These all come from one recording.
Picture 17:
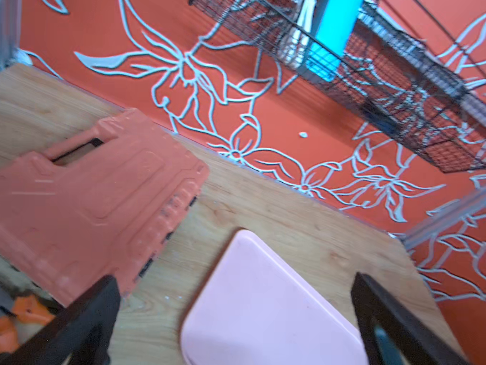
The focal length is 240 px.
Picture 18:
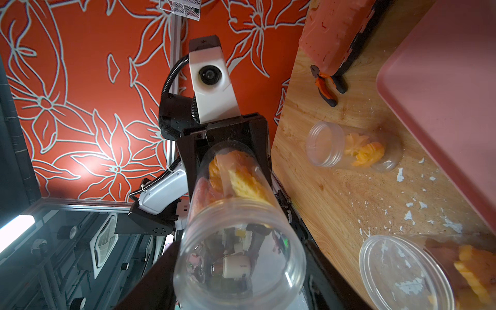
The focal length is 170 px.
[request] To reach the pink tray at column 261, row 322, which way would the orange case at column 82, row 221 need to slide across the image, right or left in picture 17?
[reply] Right
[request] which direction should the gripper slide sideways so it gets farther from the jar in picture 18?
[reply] Left
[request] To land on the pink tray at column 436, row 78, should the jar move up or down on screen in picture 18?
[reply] Up
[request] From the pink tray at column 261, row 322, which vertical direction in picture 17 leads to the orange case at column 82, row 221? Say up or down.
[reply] Up
